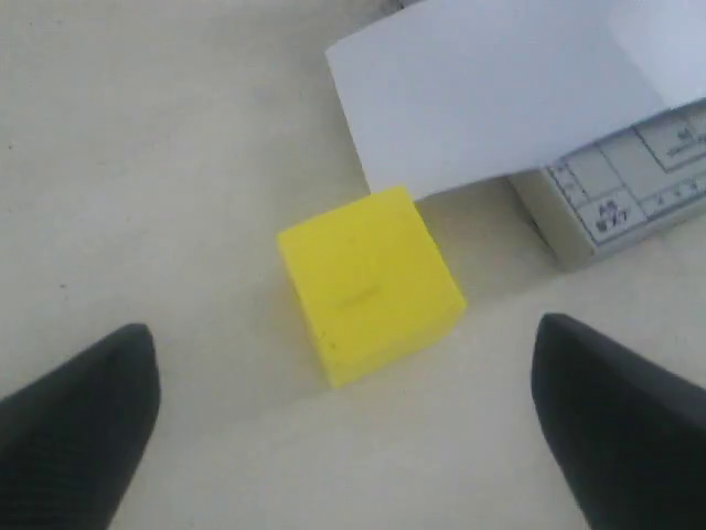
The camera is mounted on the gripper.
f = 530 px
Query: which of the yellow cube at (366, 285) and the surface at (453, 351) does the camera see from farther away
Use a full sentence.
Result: Of the pair the yellow cube at (366, 285) and the surface at (453, 351), the one farther out is the surface at (453, 351).
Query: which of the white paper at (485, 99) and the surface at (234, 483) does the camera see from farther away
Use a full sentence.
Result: Of the pair the white paper at (485, 99) and the surface at (234, 483), the one farther out is the white paper at (485, 99).
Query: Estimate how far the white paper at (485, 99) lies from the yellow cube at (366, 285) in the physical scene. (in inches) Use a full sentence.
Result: The distance separating the yellow cube at (366, 285) and the white paper at (485, 99) is roughly 5.1 in.
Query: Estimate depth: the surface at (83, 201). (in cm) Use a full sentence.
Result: From where the picture was taken, the surface at (83, 201) is about 29.6 cm away.
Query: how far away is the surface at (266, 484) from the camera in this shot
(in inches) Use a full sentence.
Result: Seen from the camera, the surface at (266, 484) lies at a depth of 9.6 in.
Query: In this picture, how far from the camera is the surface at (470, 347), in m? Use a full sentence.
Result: The distance from the camera to the surface at (470, 347) is 0.271 m.
